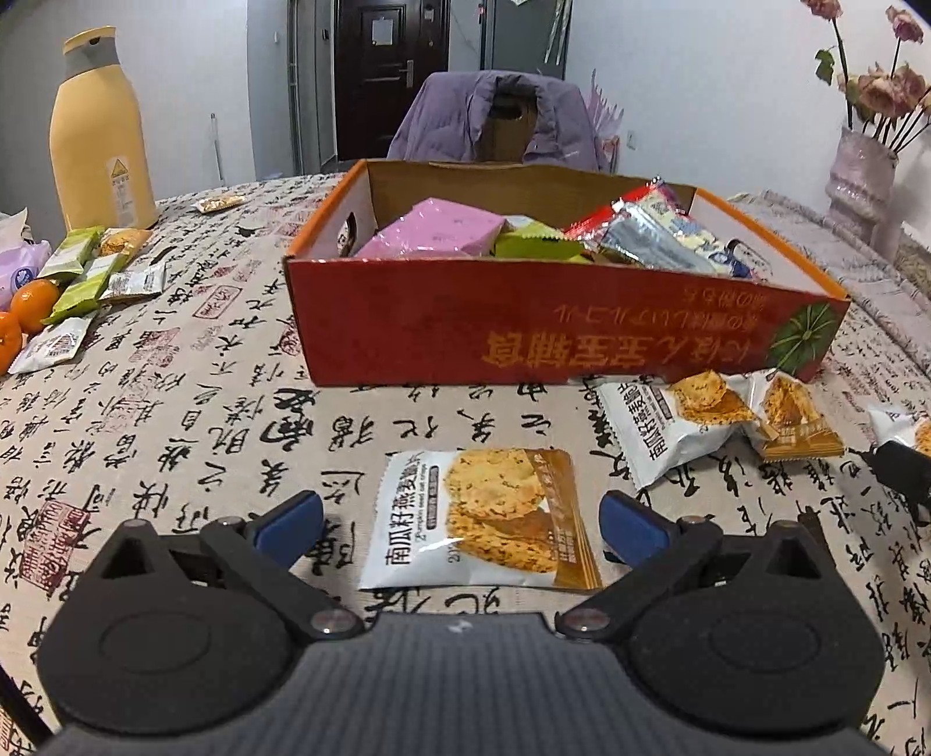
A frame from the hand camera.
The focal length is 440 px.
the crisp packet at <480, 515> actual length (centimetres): 7.6
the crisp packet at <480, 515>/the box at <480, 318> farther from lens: box
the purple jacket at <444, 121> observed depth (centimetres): 99.9
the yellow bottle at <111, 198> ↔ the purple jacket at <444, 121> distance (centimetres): 87.8
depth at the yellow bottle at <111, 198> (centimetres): 36.5
